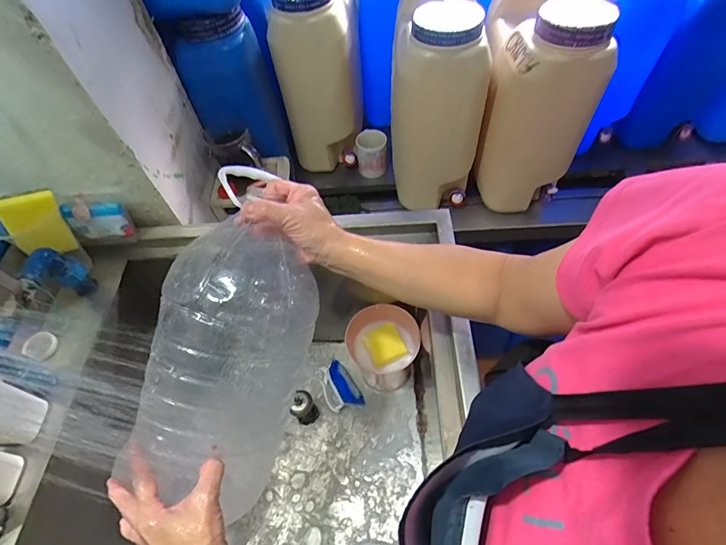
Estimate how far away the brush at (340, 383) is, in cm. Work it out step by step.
Opposite edges: (332, 360), (361, 406)
Physical span across the line of sight ≈ 12.5 cm
Span in the image = √((361 − 332)² + (406 − 360)²) = 54 px
Focal length ≈ 390 px
Depth = focal length × physical span / span in the image = 390 × 12.5 / 54 = 90.3 cm
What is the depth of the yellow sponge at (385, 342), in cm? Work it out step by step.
Opposite edges: (376, 326), (393, 362)
Physical span across the line of sight ≈ 8.4 cm
Span in the image = √((393 − 376)² + (362 − 326)²) = 40 px
Depth = focal length × physical span / span in the image = 390 × 8.4 / 40 = 81.9 cm
